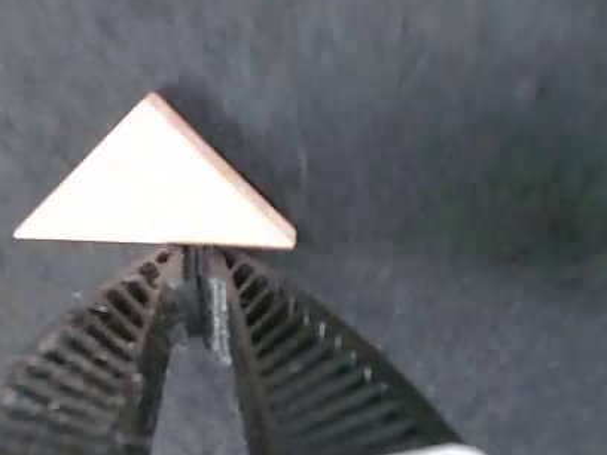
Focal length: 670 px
Operator: How far into the scene is the black cloth near column 442, row 6, counting from the camera?
Robot: The distance from the camera to the black cloth near column 442, row 6 is 4.0 inches.
Operator: Give the depth of the pale triangle near column 153, row 191 relative to the camera.
Robot: The pale triangle near column 153, row 191 appears at a camera distance of 4.4 inches.
Operator: Depth of the spot at column 290, row 128 from the viewer?
Robot: The distance between the lens and the spot at column 290, row 128 is 4.4 inches.
Operator: Compare the depth of the spot at column 592, row 390 and the spot at column 264, row 27. Which is farther?
Robot: Of the spot at column 592, row 390 and the spot at column 264, row 27, the one sitting further away is the spot at column 592, row 390.
Operator: Checking: how far is the spot at column 70, row 109 from my camera right now?
Robot: The spot at column 70, row 109 sits 4.3 inches from the camera.
